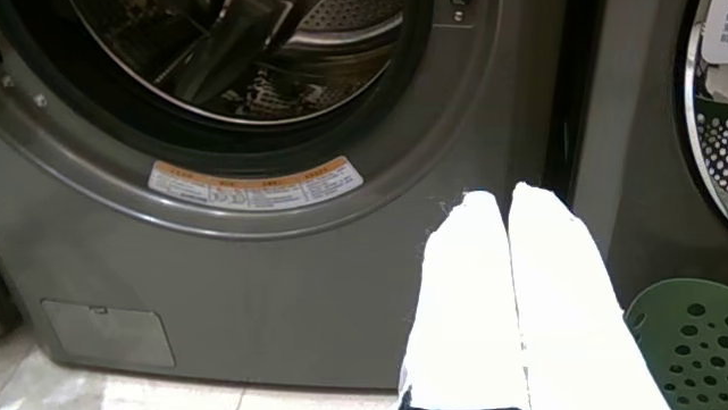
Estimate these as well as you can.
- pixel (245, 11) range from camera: 1251 mm
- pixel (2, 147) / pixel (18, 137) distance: 20 mm
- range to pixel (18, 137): 852 mm
